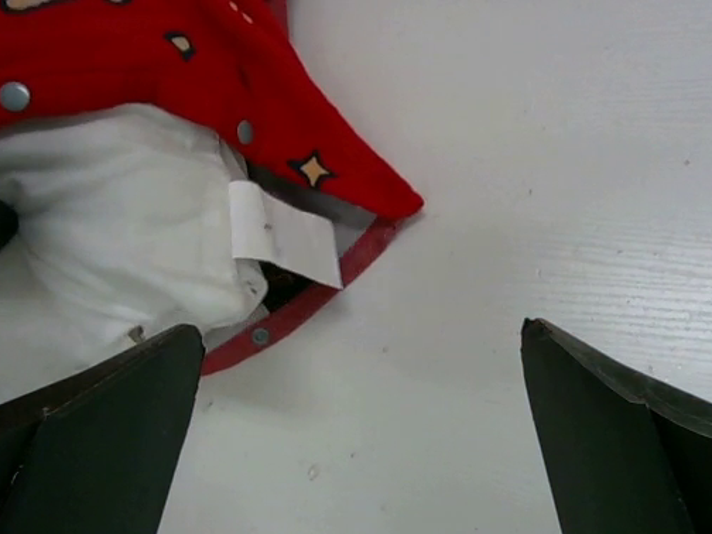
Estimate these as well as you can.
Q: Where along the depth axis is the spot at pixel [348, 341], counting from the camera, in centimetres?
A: Depth: 35.0 centimetres.
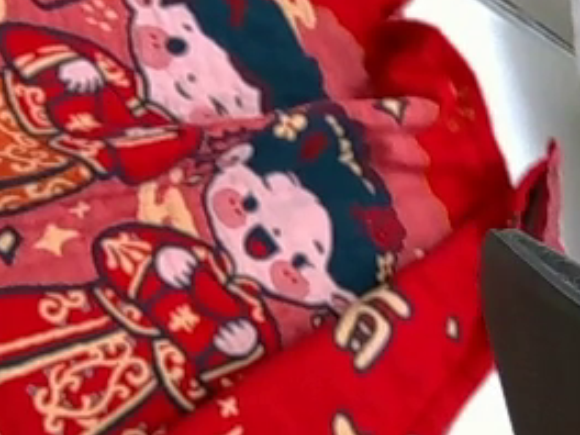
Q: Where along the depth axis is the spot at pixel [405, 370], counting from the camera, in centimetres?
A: Depth: 54.4 centimetres.
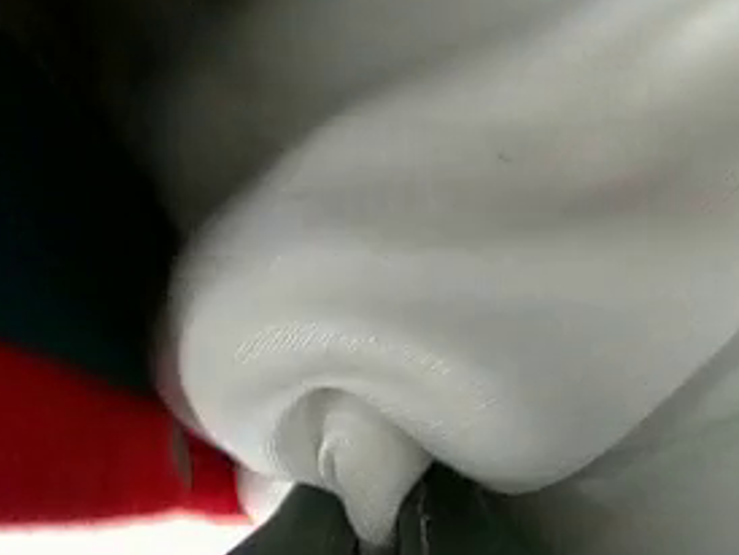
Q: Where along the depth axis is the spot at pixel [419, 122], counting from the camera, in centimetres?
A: Depth: 12.6 centimetres.
